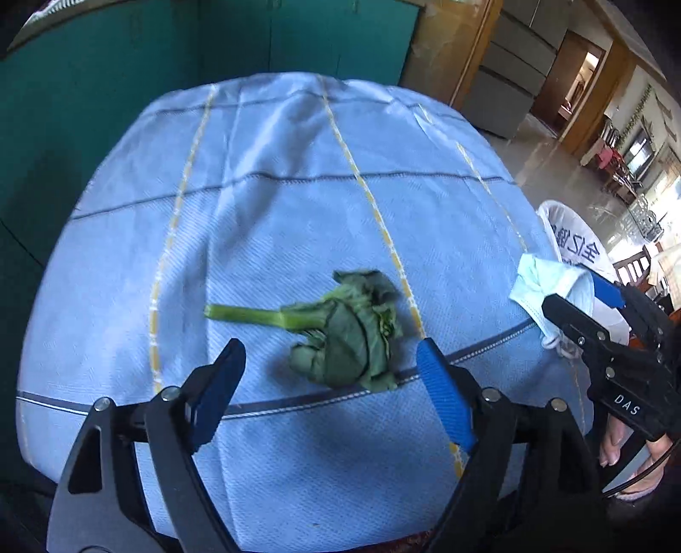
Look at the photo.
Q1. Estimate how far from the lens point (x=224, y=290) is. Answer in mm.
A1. 149 mm

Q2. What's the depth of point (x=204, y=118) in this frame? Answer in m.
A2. 0.247 m

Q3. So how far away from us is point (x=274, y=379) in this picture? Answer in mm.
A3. 128 mm

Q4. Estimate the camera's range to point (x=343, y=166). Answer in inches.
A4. 8.8 in

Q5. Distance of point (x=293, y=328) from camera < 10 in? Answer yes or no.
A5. yes

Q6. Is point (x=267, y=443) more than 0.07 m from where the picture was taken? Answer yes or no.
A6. yes

